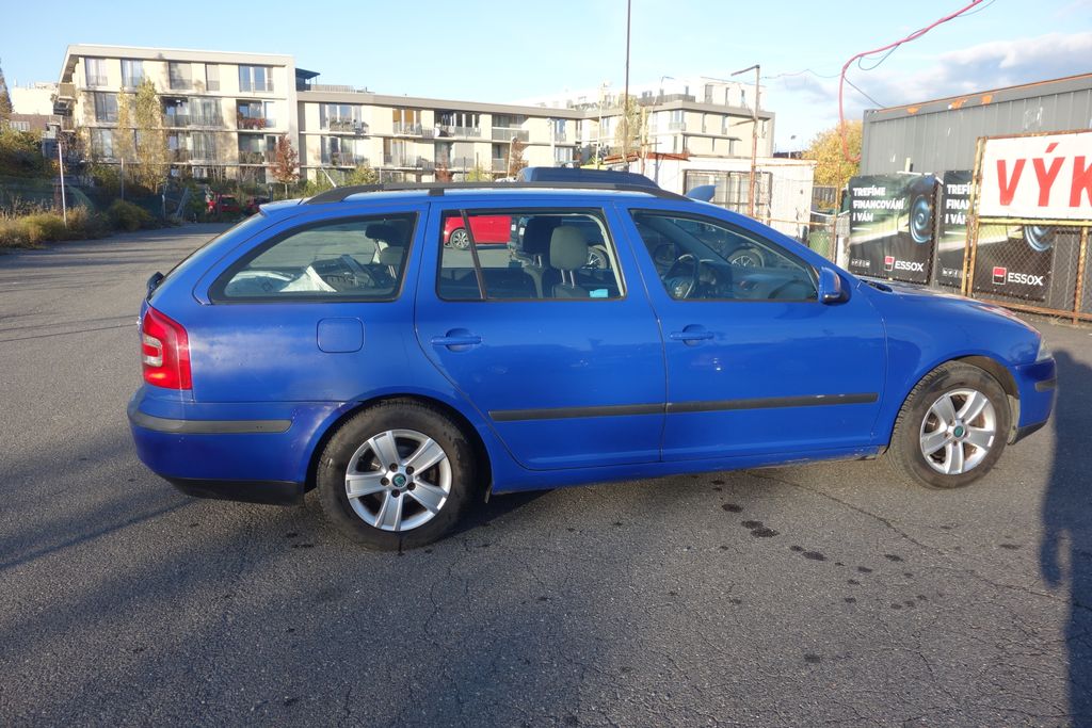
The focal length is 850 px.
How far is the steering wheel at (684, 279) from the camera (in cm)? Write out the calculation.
Edges: (683, 254), (683, 299)
True size ≈ 25.5 cm
Apparent size = 299 - 254 = 45 px
Depth = focal length × true size / apparent size = 850 × 25.5 / 45 = 481.7 cm
